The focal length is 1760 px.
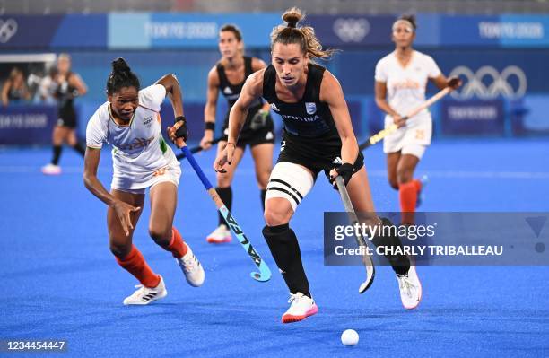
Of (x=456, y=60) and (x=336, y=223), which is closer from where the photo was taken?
(x=336, y=223)

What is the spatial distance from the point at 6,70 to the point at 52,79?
13908 mm

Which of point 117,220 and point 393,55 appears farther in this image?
point 393,55

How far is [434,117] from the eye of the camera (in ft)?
149

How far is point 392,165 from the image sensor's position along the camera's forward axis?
57.3ft

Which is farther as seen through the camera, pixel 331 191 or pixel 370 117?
pixel 370 117

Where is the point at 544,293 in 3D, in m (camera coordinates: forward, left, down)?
(12.77, -1.96, 0.83)

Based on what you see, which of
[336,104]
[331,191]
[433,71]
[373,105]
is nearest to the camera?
[336,104]

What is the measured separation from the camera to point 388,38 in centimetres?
4653

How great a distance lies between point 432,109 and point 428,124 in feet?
92.3

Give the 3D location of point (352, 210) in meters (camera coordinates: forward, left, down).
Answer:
(10.98, -0.49, 0.20)

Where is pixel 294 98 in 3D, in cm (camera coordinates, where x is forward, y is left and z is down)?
(1093, -13, -50)

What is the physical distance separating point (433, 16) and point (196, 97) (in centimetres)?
695

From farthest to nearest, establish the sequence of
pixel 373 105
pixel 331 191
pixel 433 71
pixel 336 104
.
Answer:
pixel 373 105, pixel 331 191, pixel 433 71, pixel 336 104

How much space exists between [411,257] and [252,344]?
142 inches

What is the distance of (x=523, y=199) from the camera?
22.8 m

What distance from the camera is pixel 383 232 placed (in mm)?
11891

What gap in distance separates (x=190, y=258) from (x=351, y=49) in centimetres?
3548

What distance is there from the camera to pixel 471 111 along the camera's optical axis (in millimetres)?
46094

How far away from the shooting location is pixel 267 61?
48500mm

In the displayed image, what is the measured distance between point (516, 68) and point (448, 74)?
2.47 m

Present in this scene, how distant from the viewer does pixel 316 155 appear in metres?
11.5

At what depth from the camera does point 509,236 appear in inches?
677
